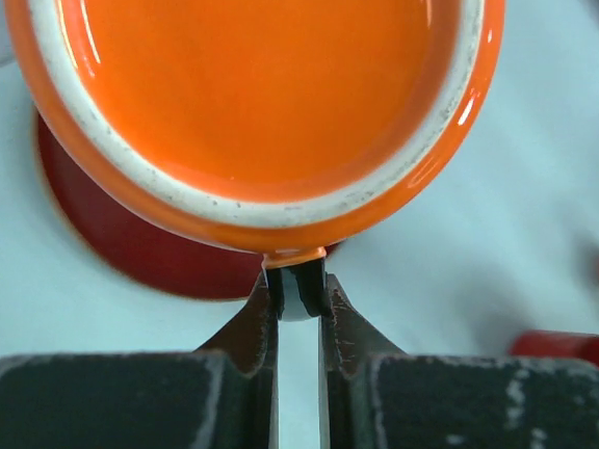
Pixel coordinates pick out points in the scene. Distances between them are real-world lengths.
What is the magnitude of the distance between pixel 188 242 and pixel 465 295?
0.980 feet

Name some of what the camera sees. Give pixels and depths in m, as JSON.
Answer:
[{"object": "plate", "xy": [139, 245], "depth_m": 0.350}]

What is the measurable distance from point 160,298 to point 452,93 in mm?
311

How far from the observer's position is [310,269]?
113mm

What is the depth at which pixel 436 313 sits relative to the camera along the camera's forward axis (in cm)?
42.8

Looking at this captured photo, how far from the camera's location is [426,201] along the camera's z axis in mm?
443

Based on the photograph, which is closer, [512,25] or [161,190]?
[161,190]

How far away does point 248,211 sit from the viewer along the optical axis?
10.0 cm

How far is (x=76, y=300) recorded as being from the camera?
13.11 inches

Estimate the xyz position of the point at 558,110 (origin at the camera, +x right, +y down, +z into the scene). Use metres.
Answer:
(0.337, -0.148, 0.519)

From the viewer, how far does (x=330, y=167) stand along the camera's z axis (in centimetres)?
11.2

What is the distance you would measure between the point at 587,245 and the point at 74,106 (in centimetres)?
58.8

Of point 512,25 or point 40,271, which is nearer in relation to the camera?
point 40,271

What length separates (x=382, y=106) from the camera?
112mm

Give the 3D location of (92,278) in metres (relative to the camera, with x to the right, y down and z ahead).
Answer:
(-0.172, 0.045, 0.339)

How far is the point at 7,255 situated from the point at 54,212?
0.154 ft

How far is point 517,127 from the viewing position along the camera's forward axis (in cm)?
49.4

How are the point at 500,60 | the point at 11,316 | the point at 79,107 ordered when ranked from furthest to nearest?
the point at 500,60 > the point at 11,316 > the point at 79,107
